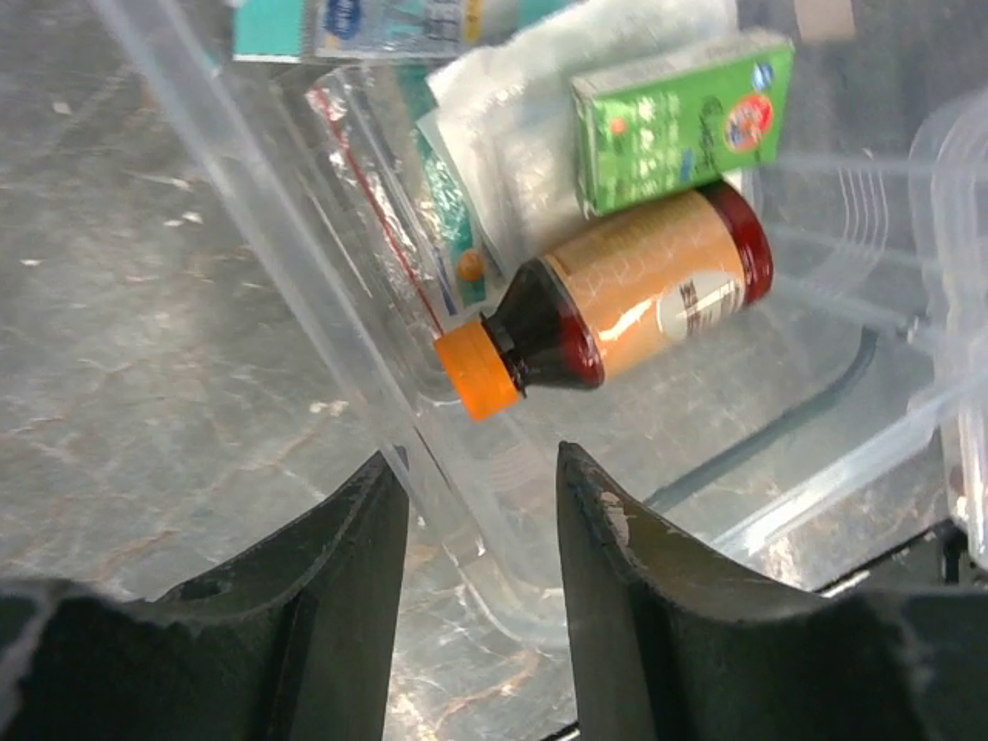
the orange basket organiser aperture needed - Can't see any orange basket organiser
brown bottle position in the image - (629, 301)
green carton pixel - (680, 122)
